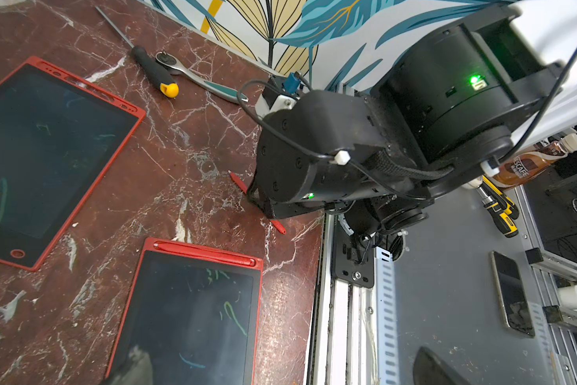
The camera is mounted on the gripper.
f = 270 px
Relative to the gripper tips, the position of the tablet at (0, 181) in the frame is higher.
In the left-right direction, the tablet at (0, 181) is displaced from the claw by 0.289 m left.
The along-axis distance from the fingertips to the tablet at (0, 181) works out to 0.193 m.
